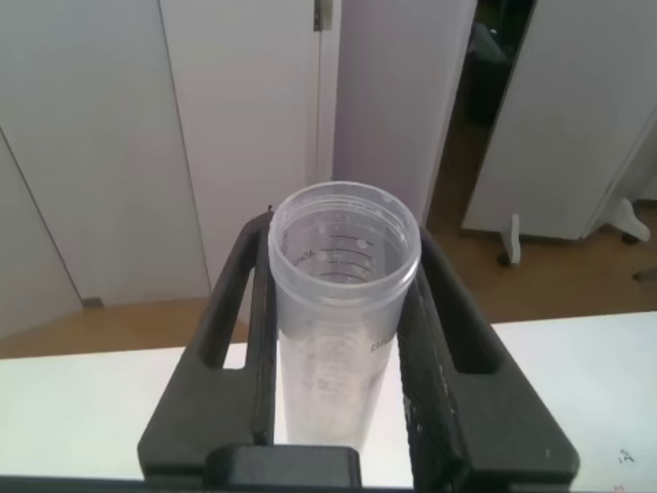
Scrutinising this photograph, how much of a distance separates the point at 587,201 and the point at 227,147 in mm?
1162

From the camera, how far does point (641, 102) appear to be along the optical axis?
125.1 centimetres

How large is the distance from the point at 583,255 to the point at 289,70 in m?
1.290

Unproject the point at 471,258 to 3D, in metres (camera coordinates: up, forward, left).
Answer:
(-0.040, 1.544, -0.480)

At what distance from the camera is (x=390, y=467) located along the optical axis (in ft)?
1.086

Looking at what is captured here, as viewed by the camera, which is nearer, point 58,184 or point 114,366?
point 114,366

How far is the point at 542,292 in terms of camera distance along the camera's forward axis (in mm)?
1447

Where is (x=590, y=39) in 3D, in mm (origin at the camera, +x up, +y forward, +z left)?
(514, 1148, -647)

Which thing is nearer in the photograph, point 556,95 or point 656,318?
point 656,318

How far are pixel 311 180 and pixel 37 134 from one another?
2.159 ft

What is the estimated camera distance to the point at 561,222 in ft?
5.022

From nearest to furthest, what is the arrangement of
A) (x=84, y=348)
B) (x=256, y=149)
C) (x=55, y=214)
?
(x=256, y=149), (x=55, y=214), (x=84, y=348)

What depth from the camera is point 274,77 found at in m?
0.778

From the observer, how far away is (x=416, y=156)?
98.7cm

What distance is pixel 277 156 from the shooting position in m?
0.911

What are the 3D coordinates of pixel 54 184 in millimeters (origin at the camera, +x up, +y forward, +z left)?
(155, 1051, 682)

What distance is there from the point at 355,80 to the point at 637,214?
1384 millimetres

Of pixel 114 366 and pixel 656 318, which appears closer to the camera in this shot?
pixel 114 366

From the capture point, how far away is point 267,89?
31.96 inches

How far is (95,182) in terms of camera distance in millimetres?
1068

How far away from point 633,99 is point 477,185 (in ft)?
1.478

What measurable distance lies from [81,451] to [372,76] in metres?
0.828

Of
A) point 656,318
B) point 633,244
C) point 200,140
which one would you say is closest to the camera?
point 656,318
